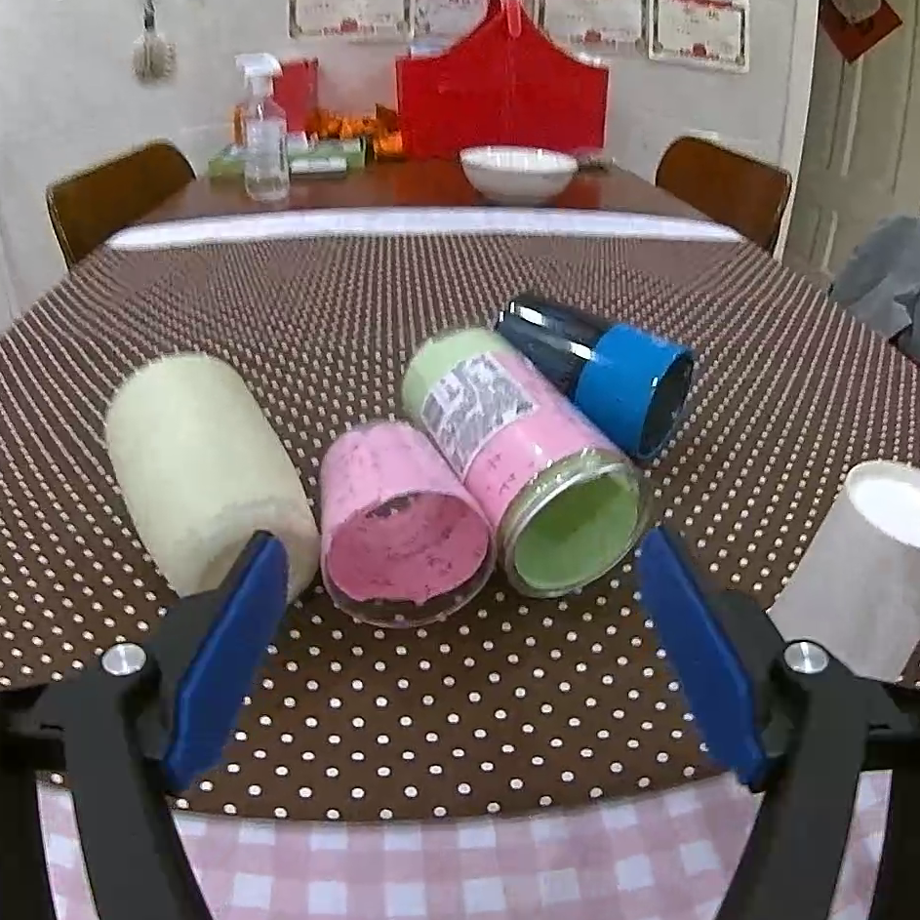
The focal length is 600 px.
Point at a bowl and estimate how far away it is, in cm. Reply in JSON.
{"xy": [517, 175], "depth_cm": 77.4}
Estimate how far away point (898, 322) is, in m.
0.628
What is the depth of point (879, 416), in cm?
37.2
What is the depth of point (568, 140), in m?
1.134
